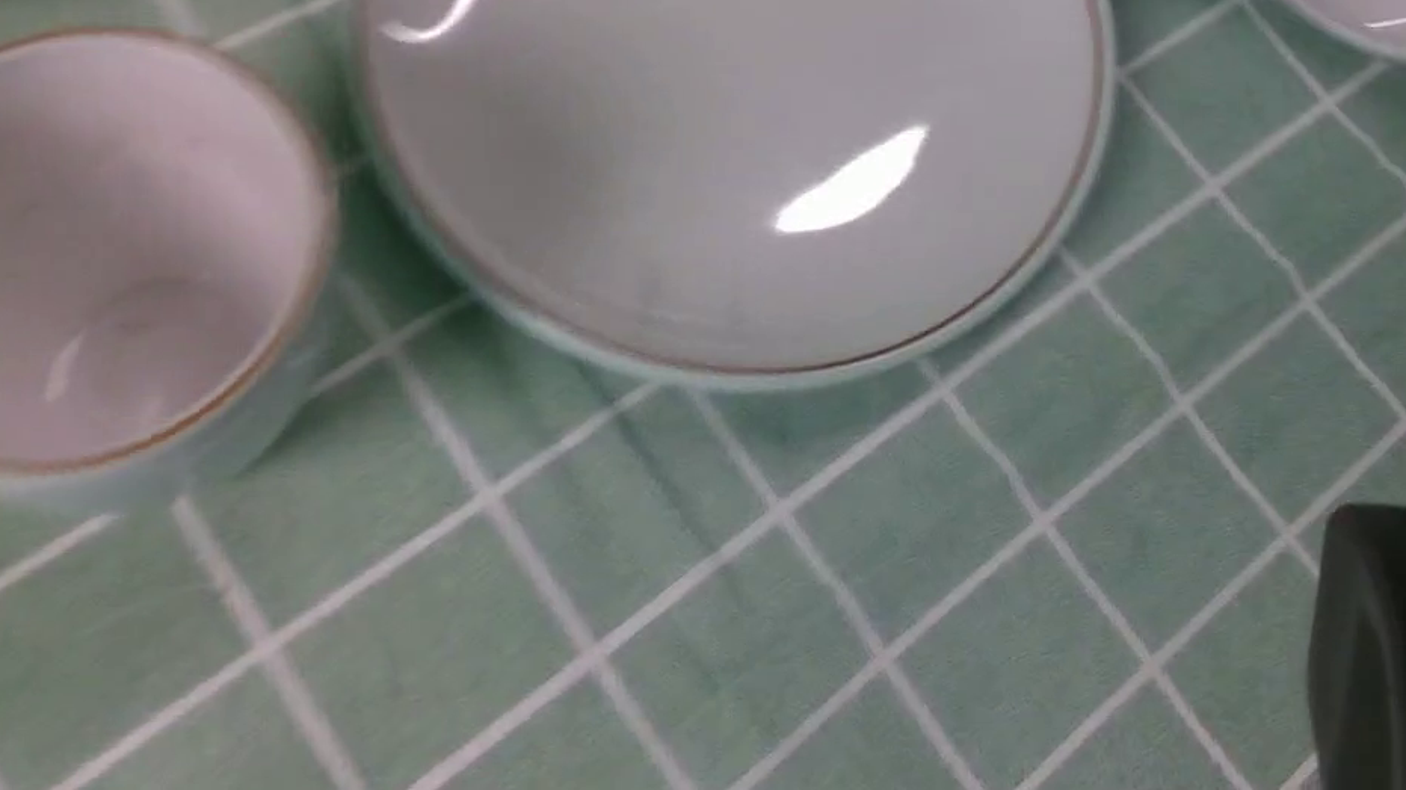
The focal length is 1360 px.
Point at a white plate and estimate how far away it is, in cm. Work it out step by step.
Location: (736, 62)
Endpoints: (361, 46), (1112, 46)
Apparent size = 1112 − 361 = 751 px
Physical size ≈ 17.7 cm
Depth = focal length × physical size ÷ apparent size = 1360 × 17.7 ÷ 751 = 32.1 cm
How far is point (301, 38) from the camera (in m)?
0.314
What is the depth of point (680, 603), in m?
0.288
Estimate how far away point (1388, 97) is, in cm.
39.0
